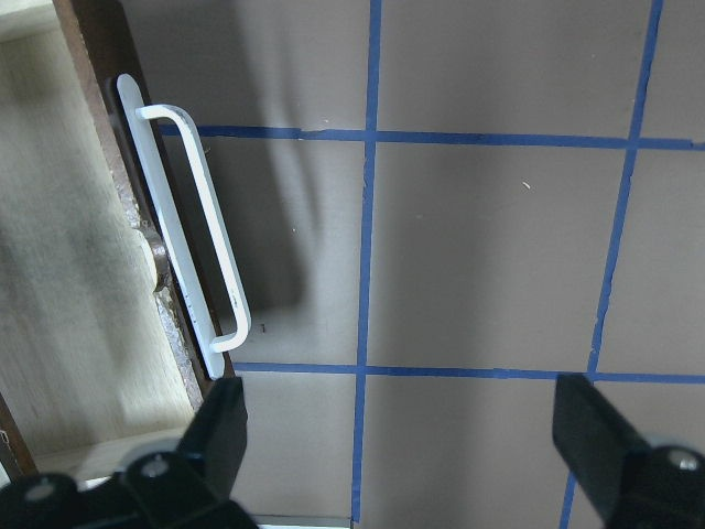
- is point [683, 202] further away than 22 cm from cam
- Yes
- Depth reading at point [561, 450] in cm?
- Close to 13.8 cm.
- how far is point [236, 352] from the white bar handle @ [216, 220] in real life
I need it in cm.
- The distance is about 23.1 cm.
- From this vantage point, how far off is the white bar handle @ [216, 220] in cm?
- Around 33.5 cm.
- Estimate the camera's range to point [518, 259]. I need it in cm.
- 49.9 cm, roughly.
